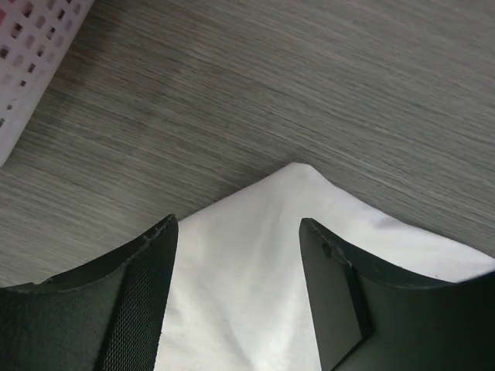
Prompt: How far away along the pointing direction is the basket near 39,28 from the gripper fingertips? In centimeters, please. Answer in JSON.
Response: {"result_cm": 7.5}

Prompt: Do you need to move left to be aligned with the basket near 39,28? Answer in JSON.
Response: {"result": true}

